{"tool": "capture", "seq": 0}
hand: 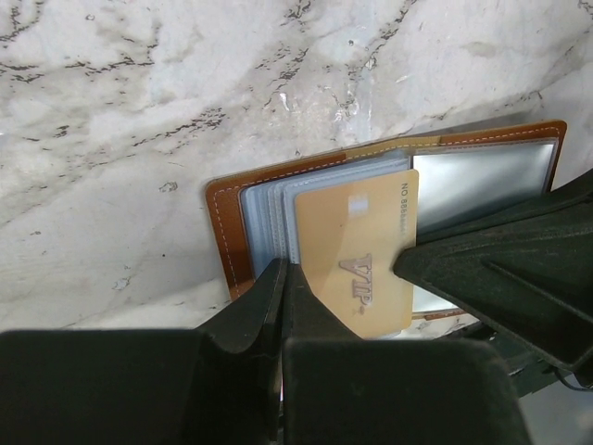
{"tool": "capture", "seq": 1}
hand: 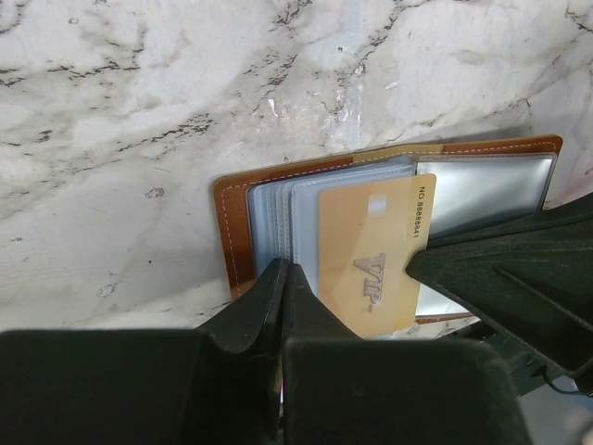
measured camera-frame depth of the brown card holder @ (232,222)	14.1 centimetres.
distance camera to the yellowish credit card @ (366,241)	15.7 centimetres.
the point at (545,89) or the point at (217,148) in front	The point at (217,148).
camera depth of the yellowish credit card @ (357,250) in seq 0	15.7 centimetres.
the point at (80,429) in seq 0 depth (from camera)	2.8 centimetres.
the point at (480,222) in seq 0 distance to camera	15.7 centimetres.
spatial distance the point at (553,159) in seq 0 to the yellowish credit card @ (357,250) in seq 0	10.1 centimetres.
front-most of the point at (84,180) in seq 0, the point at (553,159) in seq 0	The point at (84,180) in seq 0.
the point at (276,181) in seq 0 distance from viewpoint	13.9 centimetres.
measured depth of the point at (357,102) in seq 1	14.1 centimetres.
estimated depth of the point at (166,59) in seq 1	10.8 centimetres.
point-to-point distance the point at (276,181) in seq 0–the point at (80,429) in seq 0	11.6 centimetres.
